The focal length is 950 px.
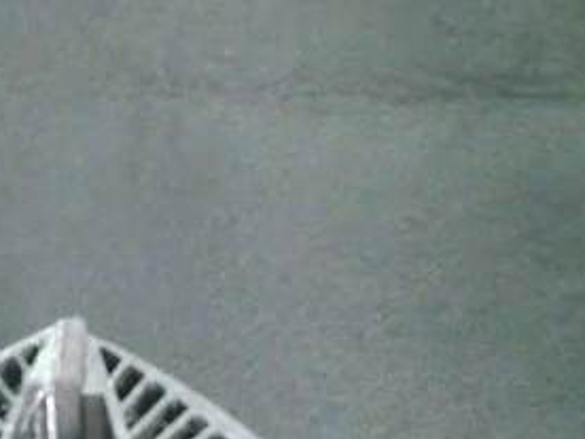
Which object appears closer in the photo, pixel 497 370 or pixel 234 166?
pixel 497 370

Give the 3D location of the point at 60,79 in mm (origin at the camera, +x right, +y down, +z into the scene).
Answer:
(-80, -49, 325)

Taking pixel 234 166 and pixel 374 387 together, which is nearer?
pixel 374 387

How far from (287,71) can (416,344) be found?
0.330 feet

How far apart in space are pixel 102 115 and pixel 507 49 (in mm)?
131

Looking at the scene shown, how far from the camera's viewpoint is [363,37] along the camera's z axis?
1.047 feet

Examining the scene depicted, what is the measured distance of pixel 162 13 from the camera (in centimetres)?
33.2

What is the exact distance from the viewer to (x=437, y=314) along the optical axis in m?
0.276

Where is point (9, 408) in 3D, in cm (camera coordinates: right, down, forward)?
(-3.4, 2.3, 11.2)

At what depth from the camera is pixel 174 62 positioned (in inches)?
12.72

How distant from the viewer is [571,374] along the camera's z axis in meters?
0.266

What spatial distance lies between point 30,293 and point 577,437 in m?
0.160

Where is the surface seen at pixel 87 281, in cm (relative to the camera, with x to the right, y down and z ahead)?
(-6.3, 1.9, 29.1)

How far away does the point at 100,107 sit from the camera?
0.318 metres

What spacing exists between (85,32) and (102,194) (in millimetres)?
66

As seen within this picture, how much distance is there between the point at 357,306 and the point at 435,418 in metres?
0.038

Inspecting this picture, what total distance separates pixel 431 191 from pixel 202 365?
3.36 inches

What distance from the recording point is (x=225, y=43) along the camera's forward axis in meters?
0.324

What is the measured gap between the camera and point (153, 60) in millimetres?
324

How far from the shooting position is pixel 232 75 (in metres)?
0.318
